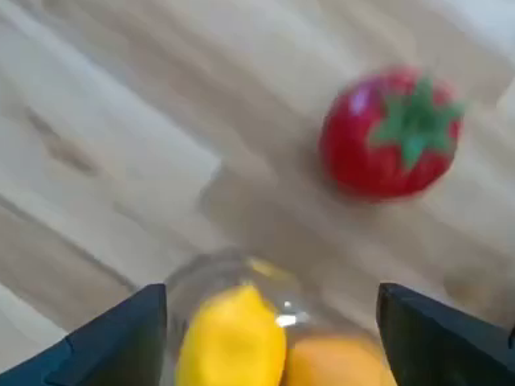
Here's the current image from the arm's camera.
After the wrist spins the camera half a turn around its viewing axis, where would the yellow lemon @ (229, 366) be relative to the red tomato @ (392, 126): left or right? Right
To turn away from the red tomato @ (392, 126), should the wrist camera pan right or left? Left
